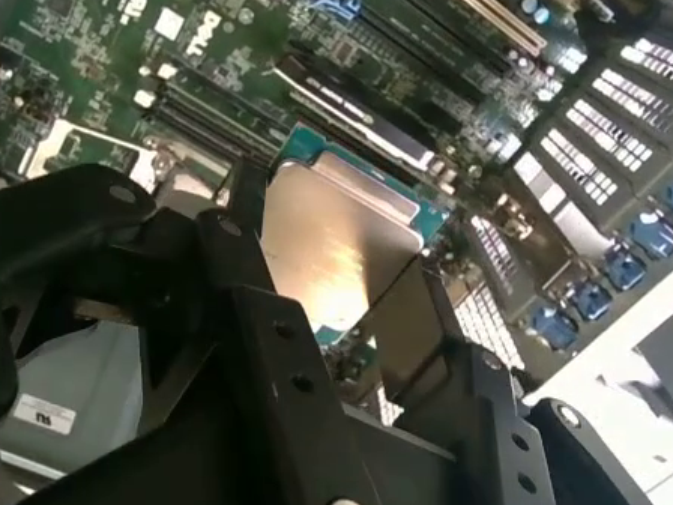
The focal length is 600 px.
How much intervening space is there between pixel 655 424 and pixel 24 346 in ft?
1.903

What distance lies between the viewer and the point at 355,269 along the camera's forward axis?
150mm

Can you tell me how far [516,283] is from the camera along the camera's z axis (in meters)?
0.312

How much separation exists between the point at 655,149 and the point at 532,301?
8.8cm

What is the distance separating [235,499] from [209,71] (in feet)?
0.995

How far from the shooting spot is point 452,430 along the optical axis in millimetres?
100

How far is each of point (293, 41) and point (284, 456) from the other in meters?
0.298

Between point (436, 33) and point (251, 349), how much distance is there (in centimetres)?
29.1

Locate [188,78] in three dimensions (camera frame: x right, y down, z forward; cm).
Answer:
(-8.4, -9.8, 33.4)

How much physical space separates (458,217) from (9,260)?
339 millimetres

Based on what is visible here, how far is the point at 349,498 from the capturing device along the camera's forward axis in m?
0.065

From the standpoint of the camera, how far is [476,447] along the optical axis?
0.090 m

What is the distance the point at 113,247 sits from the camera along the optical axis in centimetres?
9.7

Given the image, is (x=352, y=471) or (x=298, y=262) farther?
(x=298, y=262)

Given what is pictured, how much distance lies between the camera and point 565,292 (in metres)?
0.289

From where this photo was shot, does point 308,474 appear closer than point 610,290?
Yes

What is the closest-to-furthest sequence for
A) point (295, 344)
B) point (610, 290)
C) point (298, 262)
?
point (295, 344) → point (298, 262) → point (610, 290)

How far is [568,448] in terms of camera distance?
0.351ft

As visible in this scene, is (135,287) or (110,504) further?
(135,287)

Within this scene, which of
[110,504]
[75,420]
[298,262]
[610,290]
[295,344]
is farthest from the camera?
[75,420]

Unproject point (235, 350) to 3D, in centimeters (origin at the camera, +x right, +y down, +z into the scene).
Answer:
(-1.4, 1.4, 8.2)

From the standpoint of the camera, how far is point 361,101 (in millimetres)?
282

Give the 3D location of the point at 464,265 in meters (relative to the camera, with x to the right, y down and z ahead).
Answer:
(0.082, 0.008, 0.385)
